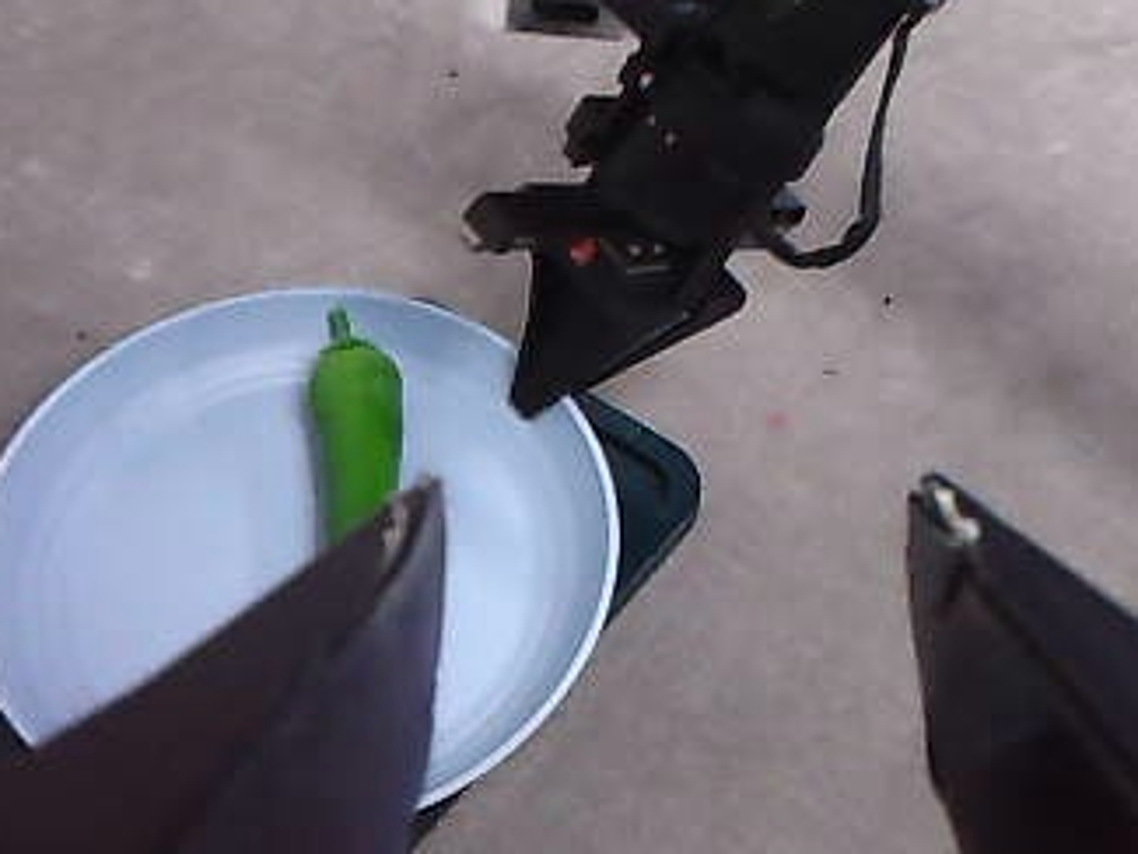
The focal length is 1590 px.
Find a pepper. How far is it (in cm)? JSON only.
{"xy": [358, 425], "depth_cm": 55.9}
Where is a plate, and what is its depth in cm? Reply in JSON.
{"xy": [169, 565], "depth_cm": 54.6}
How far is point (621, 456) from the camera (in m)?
0.599
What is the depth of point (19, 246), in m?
0.661
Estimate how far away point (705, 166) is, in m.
0.465
